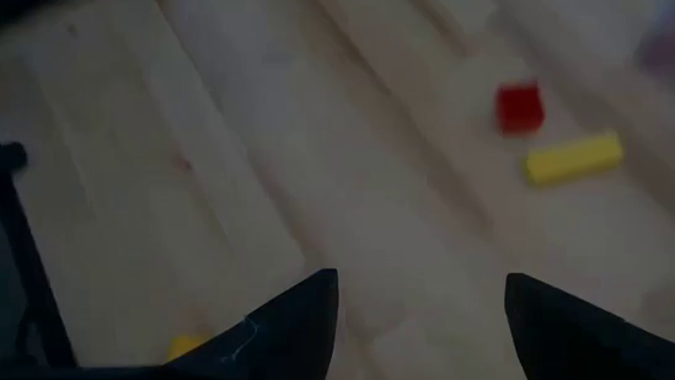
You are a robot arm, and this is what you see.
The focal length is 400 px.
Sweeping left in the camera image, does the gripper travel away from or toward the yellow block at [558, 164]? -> away from
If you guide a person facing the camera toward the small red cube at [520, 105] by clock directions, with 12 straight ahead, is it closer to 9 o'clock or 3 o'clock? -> 9 o'clock
